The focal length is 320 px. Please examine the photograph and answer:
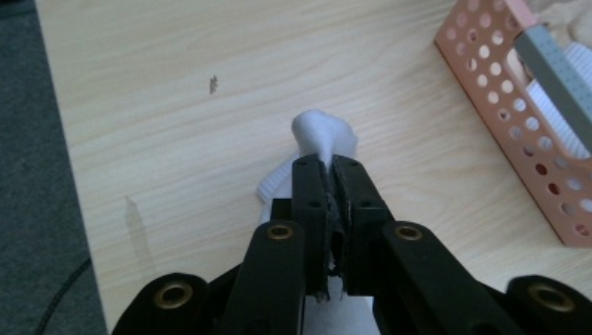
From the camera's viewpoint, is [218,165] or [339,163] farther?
[218,165]

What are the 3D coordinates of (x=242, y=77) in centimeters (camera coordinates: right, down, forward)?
(-4.2, -7.0, 25.3)

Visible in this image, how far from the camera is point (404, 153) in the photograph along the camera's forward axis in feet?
0.80

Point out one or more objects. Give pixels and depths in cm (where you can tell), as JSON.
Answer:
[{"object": "fabric", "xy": [324, 137]}, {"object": "table", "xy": [166, 100], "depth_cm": 24.3}]

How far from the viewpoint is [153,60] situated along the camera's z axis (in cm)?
25.2

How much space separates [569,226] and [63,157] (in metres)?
1.03

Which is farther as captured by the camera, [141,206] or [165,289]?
[141,206]

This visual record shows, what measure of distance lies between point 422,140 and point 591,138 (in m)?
0.10

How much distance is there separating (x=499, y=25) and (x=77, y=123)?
29.8 cm

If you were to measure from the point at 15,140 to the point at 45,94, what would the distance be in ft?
0.48

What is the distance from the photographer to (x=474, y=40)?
0.769 feet

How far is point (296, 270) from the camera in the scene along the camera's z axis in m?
0.06

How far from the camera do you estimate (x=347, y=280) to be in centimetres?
8.4

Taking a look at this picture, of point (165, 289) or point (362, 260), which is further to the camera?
point (362, 260)

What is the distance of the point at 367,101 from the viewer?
254 millimetres

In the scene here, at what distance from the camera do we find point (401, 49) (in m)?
0.27

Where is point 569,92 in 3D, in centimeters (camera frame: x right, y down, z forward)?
(14.6, -4.0, 17.0)

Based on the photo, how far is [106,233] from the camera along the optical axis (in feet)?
0.69
